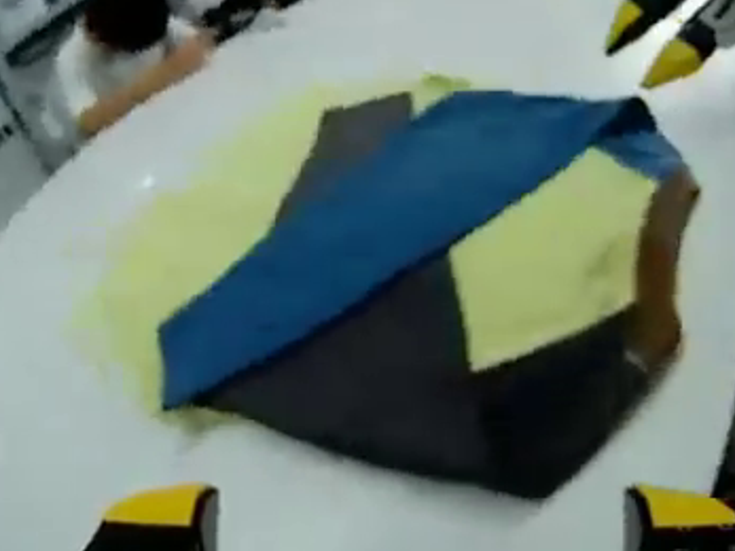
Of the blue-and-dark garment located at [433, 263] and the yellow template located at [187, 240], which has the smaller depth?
The blue-and-dark garment

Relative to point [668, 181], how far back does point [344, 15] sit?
~62.8 cm

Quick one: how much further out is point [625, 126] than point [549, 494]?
~12.6 cm

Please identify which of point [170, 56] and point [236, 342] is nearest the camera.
Point [236, 342]

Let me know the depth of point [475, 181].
~27.3 cm

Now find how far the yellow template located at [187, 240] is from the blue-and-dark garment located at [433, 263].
~21.8 cm

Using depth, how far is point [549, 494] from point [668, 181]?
~18.4 cm

